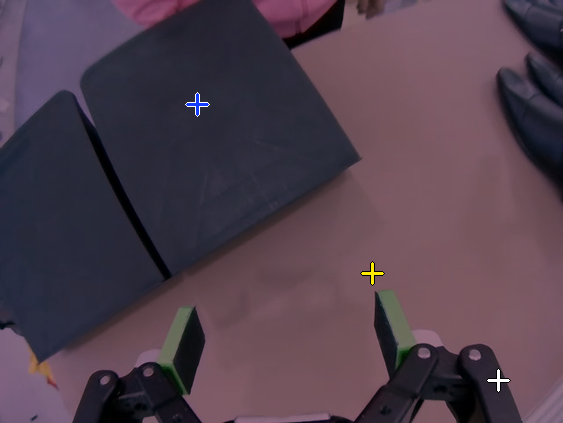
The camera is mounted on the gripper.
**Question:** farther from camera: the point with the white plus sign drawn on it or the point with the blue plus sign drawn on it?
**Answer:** the point with the blue plus sign drawn on it

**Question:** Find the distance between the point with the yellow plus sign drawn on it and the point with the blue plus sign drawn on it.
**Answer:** 25.3 centimetres

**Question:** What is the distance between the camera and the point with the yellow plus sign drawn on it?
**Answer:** 33.4 centimetres

